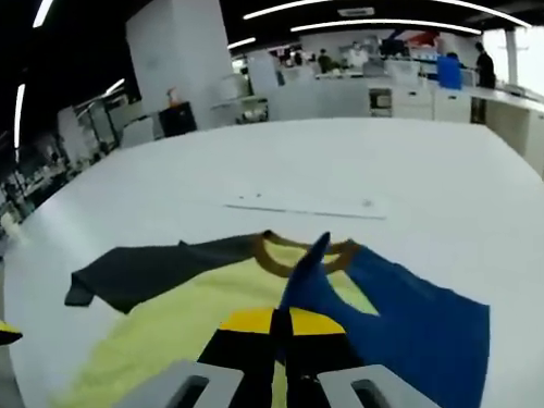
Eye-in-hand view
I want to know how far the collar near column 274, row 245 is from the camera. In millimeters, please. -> 305 mm
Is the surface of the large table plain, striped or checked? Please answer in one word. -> Plain
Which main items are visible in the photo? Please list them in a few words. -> Shirt, table, gripper, thin strip, ceiling lights
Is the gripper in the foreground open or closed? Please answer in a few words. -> Closed
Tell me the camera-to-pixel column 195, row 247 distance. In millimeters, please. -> 337 mm
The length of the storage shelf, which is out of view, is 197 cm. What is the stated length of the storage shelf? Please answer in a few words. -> 197 cm
